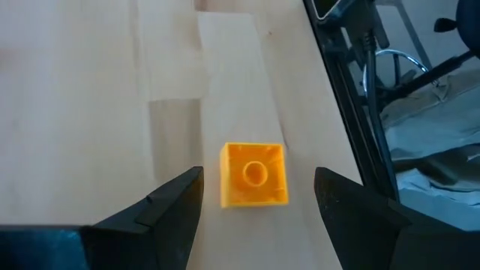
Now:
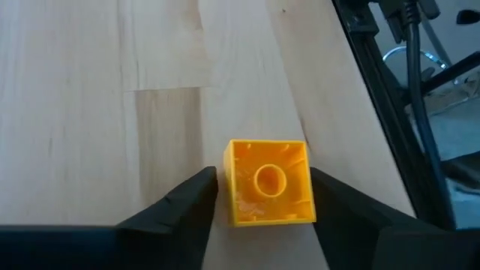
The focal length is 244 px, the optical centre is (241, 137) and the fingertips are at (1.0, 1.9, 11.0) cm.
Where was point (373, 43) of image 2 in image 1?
[343, 62]
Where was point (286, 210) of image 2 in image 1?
[268, 194]
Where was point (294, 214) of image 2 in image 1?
[273, 197]
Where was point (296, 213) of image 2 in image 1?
[274, 197]
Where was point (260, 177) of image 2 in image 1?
[248, 171]
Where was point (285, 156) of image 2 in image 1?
[267, 155]
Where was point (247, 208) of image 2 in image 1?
[237, 194]
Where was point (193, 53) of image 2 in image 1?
[195, 70]
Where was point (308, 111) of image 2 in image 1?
[287, 118]
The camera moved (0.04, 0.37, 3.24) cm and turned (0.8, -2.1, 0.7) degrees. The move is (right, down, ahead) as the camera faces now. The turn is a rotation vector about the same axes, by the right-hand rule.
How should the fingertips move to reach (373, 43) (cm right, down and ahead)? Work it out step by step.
In image 1: (343, 62)
Lens distortion: small
With the camera's turn undone = (343, 62) rotated by (-0.8, 2.1, -0.7) degrees = (352, 63)
Parallax in x = 352 - 373 = -21 px
Pixels from centre = 352 - 241 = 111 px
Depth = (focal length * move right - pixels from centre * move ahead) / parallax = (244 * 0.04 - 111 * 3.24) / (-21) = (9.76 - 359.64) / (-21) = -349.88 / (-21) = 16.7 cm
Right of the camera = (x - centre x) * depth / focal length = (373 - 241) * 16.7 / 244 = 9.0 cm
Down from the camera = (y - centre y) * depth / focal length = (43 - 137) * 16.7 / 244 = -6.4 cm
From the fingertips = (right, down, depth) - fingertips = (9.0, -6.4, 16.7) - (1.0, 1.9, 11.0) = (8.0, -8.3, 5.7) cm
If I closed now, would that point be between the fingertips? no
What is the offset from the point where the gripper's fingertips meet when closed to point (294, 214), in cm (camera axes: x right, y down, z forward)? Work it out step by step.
In image 1: (273, 197)
Lens distortion: small
With the camera's turn undone = (273, 197) rotated by (-0.8, 2.1, -0.7) degrees = (283, 201)
Parallax in y = 201 - 214 = -13 px
Pixels from centre = 201 - 137 = 64 px
Depth = (focal length * move down - pixels from centre * move ahead) / parallax = (244 * 0.37 - 64 * 3.24) / (-13) = (90.28 - 207.36) / (-13) = -117.08 / (-13) = 9.0 cm
Right of the camera = (x - centre x) * depth / focal length = (294 - 241) * 9.0 / 244 = 2.0 cm
Down from the camera = (y - centre y) * depth / focal length = (214 - 137) * 9.0 / 244 = 2.8 cm
From the fingertips = (right, down, depth) - fingertips = (2.0, 2.8, 9.0) - (1.0, 1.9, 11.0) = (1.0, 0.9, -2.0) cm
If I closed now, would that point be between the fingertips? yes
